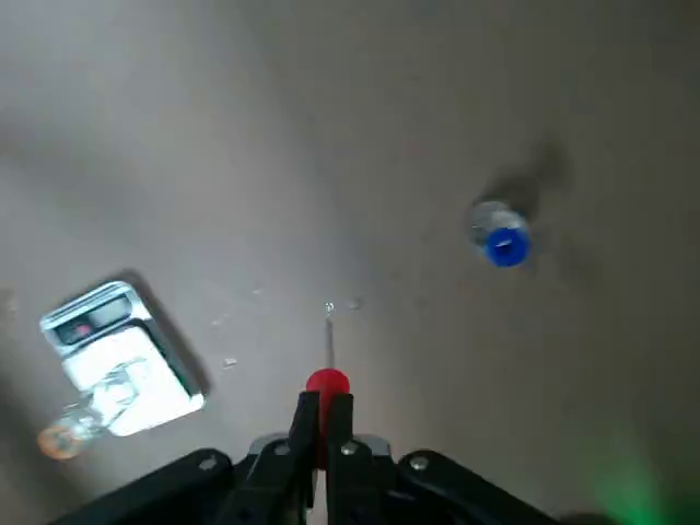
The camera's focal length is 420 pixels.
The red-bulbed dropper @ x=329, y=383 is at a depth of 6.0 in.
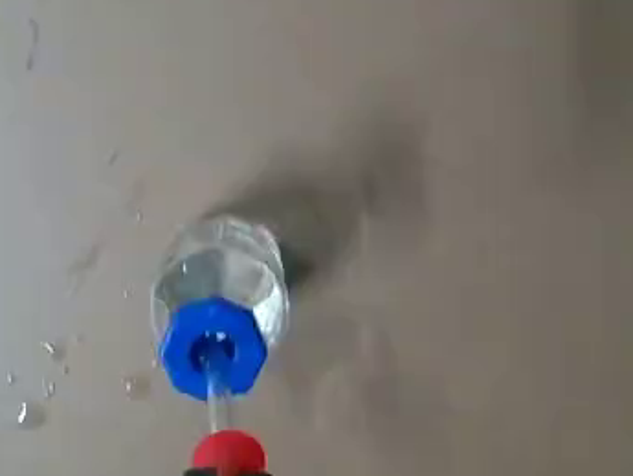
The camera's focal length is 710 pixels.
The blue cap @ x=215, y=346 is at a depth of 9.4 in.
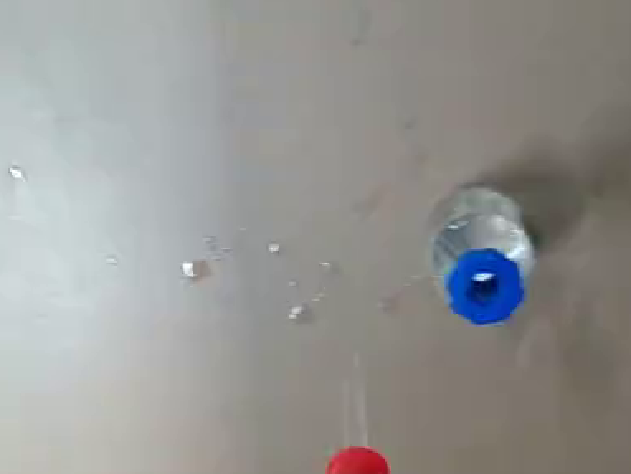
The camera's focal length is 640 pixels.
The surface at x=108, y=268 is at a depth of 17.1 in.
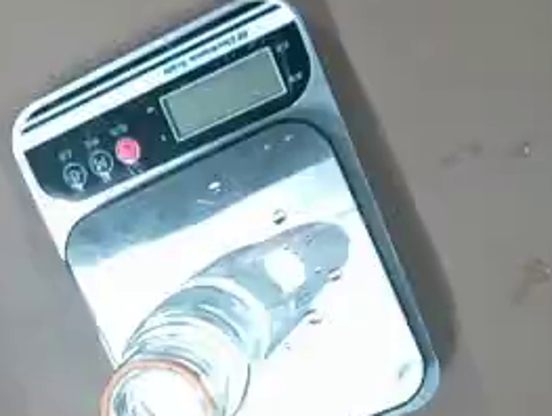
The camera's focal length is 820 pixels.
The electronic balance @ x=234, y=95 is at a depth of 14.8 in.
